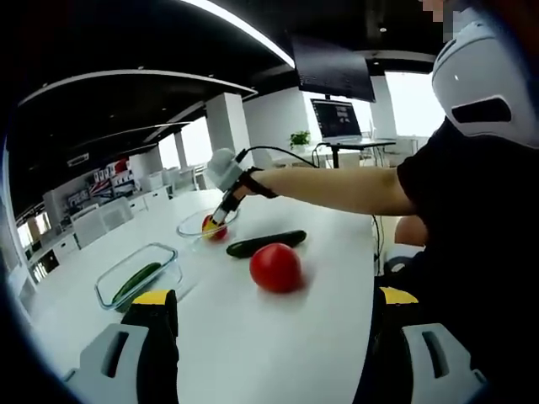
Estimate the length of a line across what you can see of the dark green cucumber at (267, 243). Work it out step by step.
True size ≈ 16.4 cm
Endpoints: (227, 252), (306, 236)
Apparent size = sqrt((306 - 227)^2 + (252 - 236)^2) = 81 px
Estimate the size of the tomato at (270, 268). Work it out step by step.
True size ≈ 7.0 cm
Endpoints: (250, 268), (300, 268)
Apparent size = 300 - 250 = 50 px
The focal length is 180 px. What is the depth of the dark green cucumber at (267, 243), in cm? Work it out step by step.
Depth = focal length * true size / apparent size = 180 * 16.4 / 81 = 36.4 cm
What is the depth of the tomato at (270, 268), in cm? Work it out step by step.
Depth = focal length * true size / apparent size = 180 * 7.0 / 50 = 25.2 cm
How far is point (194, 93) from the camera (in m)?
3.420
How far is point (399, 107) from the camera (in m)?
3.083
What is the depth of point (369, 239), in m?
0.323
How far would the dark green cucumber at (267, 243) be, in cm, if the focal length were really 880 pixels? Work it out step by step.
Depth = focal length * true size / apparent size = 880 * 16.4 / 81 = 178.2 cm
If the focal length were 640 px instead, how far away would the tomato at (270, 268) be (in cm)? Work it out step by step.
Depth = focal length * true size / apparent size = 640 * 7.0 / 50 = 89.6 cm
